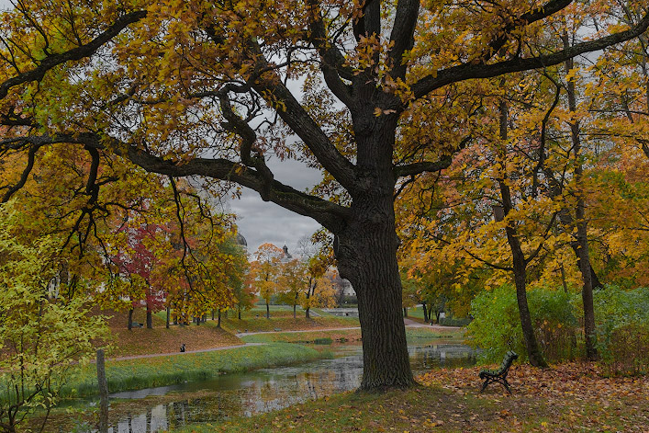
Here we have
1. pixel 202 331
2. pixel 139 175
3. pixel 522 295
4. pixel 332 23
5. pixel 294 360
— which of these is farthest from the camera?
pixel 202 331

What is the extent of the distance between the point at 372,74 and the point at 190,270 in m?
5.58

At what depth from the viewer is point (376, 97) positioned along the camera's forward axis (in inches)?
410

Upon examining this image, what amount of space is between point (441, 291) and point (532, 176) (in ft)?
64.1

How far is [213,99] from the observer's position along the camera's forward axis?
10292mm

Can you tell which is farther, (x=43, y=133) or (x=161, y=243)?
(x=161, y=243)

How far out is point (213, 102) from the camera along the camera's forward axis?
10.5m

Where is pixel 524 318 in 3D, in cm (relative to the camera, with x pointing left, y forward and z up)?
(-484, 1493, -245)

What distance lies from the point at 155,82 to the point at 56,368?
156 inches

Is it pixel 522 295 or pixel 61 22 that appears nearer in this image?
pixel 61 22

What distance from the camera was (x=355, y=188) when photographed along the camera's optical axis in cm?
1055

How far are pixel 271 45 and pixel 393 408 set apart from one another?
5439 mm

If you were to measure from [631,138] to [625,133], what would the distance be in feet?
0.90

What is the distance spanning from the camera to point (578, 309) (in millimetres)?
16896

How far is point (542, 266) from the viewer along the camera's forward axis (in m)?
17.3

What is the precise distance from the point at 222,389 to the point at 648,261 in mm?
20129

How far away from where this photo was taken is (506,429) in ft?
26.5

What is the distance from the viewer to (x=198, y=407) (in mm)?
19331

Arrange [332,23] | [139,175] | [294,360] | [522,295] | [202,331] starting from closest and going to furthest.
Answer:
1. [332,23]
2. [139,175]
3. [522,295]
4. [294,360]
5. [202,331]

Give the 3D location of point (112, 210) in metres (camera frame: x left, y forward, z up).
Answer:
(4.02, 12.68, 0.09)

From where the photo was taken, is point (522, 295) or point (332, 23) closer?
point (332, 23)

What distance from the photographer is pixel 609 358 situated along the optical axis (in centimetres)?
1377

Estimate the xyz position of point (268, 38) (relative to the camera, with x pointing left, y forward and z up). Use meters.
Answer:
(0.68, 8.30, 2.27)
